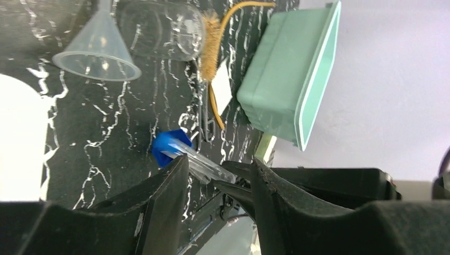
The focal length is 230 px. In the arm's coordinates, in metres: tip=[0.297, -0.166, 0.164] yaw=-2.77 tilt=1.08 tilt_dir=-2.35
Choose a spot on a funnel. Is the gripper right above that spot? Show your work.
Funnel: at (91, 64)
Going straight down, the gripper lands at: (81, 108)
Offset right in the picture ≈ 0.021 m
Offset up in the picture ≈ 0.038 m
Picture right, in the arm's axes = (cos(yaw), sin(yaw)) = (cos(-2.77), sin(-2.77)) = (-0.932, -0.363)
Picture up, in the arm's axes = (-sin(yaw), cos(yaw)) = (0.363, -0.932)
Move = offset right × picture right + offset up × picture up = 0.021 × (-0.932, -0.363) + 0.038 × (0.363, -0.932) = (-0.006, -0.043) m
Goal = tip + move = (0.297, -0.166) + (-0.006, -0.043) = (0.291, -0.209) m
Distance to move = √((-0.006)² + (-0.043)²) = 0.043 m
Lined up (within 0.02 m)? 0.043 ≥ 0.02, so no
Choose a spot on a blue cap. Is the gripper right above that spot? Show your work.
Blue cap: at (159, 144)
Going straight down, the gripper lands at: (81, 108)
Offset right in the picture ≈ 0.074 m
Offset up in the picture ≈ -0.076 m
Picture right, in the arm's axes = (cos(yaw), sin(yaw)) = (cos(-2.77), sin(-2.77)) = (-0.932, -0.363)
Picture up, in the arm's axes = (-sin(yaw), cos(yaw)) = (0.363, -0.932)
Move = offset right × picture right + offset up × picture up = 0.074 × (-0.932, -0.363) + (-0.076) × (0.363, -0.932) = (-0.097, 0.044) m
Goal = tip + move = (0.297, -0.166) + (-0.097, 0.044) = (0.200, -0.122) m
Distance to move = √((-0.097)² + 0.044²) = 0.107 m
Lined up (within 0.02 m)? 0.107 ≥ 0.02, so no
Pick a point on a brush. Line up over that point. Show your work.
Brush: at (216, 26)
Going straight down, the gripper lands at: (81, 108)
Offset right in the picture ≈ 0.182 m
Offset up in the picture ≈ 0.060 m
Picture right, in the arm's axes = (cos(yaw), sin(yaw)) = (cos(-2.77), sin(-2.77)) = (-0.932, -0.363)
Picture up, in the arm's axes = (-sin(yaw), cos(yaw)) = (0.363, -0.932)
Move = offset right × picture right + offset up × picture up = 0.182 × (-0.932, -0.363) + 0.060 × (0.363, -0.932) = (-0.148, -0.122) m
Goal = tip + move = (0.297, -0.166) + (-0.148, -0.122) = (0.149, -0.288) m
Distance to move = √((-0.148)² + (-0.122)²) = 0.192 m
Lined up already (within 0.02 m)? 0.192 ≥ 0.02, so no
